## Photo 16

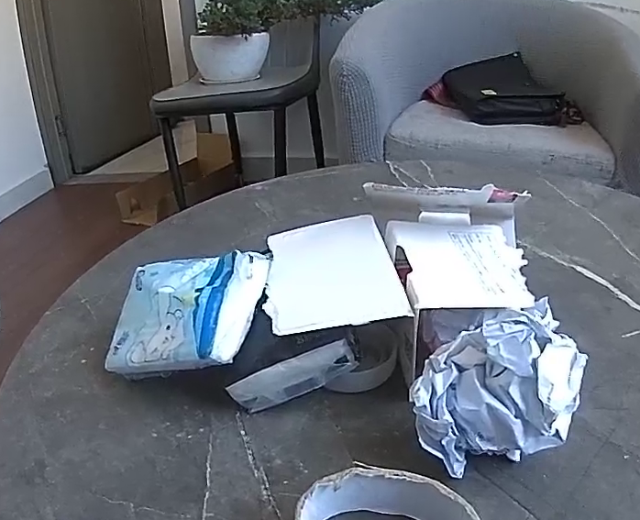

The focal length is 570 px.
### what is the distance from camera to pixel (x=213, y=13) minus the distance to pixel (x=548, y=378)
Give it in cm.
Approximately 118.9cm.

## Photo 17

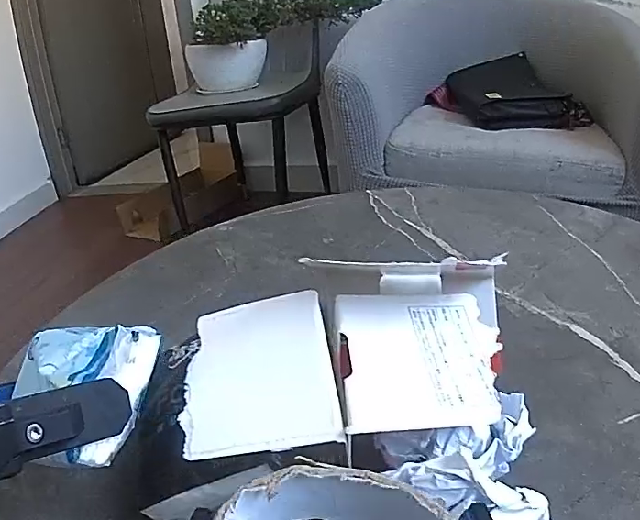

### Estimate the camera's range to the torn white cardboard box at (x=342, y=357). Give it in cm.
Approximately 18.6cm.

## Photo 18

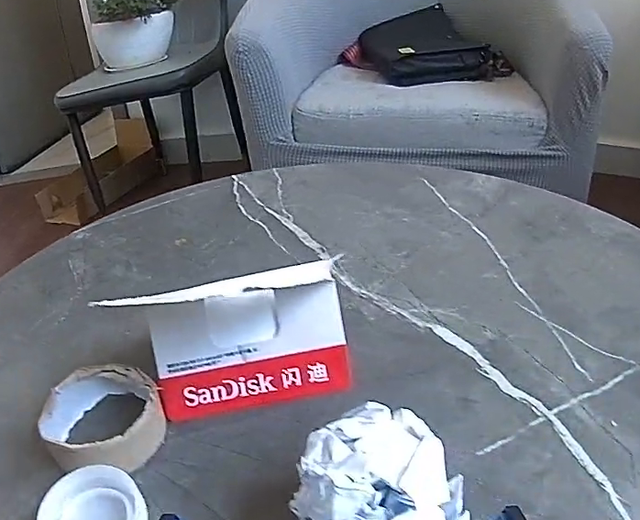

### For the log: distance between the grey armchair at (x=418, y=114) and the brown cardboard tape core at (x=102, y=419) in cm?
Approximately 89.4cm.

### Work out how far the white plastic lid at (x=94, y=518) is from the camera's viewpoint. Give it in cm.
Approximately 17.0cm.

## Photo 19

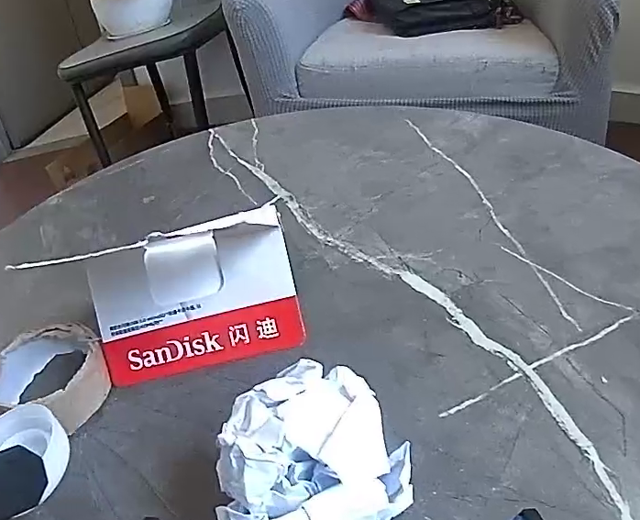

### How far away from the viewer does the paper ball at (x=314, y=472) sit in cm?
Approximately 12.2cm.

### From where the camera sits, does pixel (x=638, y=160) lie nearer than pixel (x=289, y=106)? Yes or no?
No.

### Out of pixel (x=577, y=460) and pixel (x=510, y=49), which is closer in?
Pixel (x=577, y=460).

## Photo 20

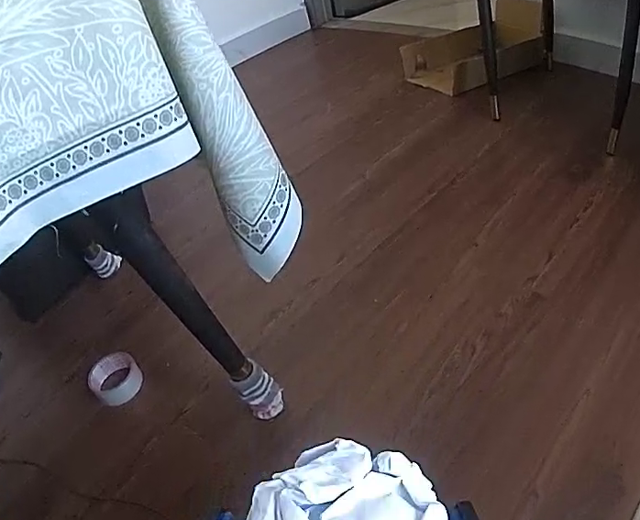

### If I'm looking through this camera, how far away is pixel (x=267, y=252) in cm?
Approximately 50.6cm.

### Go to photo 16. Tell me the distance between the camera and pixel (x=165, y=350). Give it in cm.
Approximately 21.5cm.

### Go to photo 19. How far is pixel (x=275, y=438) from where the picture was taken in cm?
Approximately 12.1cm.

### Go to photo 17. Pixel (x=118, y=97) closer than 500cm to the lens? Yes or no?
Yes.

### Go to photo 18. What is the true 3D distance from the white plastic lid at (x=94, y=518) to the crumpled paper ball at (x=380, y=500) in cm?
Approximately 10.4cm.

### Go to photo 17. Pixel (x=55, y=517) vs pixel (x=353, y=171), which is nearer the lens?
Pixel (x=55, y=517).

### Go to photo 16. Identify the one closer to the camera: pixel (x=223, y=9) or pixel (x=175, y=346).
Pixel (x=175, y=346).

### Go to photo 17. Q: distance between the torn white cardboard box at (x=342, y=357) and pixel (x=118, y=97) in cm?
Approximately 268.7cm.

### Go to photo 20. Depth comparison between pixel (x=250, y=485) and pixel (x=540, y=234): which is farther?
Pixel (x=540, y=234).

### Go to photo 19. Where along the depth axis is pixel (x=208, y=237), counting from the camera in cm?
Approximately 19.8cm.

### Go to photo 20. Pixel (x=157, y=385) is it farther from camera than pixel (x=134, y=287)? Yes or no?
No.

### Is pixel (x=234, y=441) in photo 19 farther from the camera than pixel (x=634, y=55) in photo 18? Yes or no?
No.

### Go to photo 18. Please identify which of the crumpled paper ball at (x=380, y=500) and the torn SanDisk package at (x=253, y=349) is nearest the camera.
The crumpled paper ball.

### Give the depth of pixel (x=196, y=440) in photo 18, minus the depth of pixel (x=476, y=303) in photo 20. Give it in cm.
-64.2cm.

